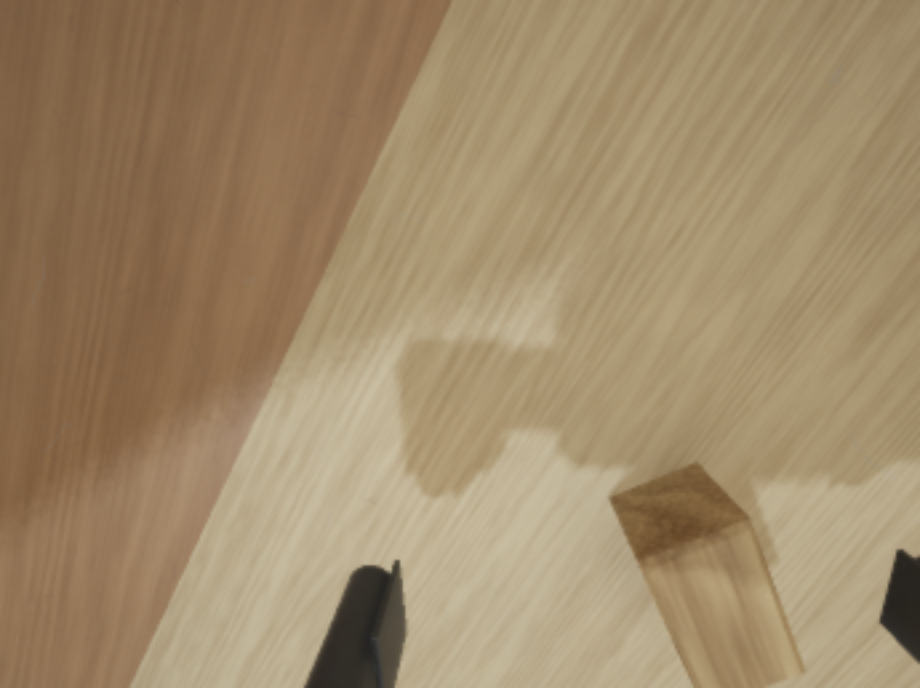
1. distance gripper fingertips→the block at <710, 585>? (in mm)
15
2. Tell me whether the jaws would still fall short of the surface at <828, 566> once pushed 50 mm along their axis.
no
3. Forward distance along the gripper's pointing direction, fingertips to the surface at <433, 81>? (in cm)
3.6
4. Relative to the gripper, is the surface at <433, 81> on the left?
yes
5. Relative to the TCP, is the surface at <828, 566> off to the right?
yes
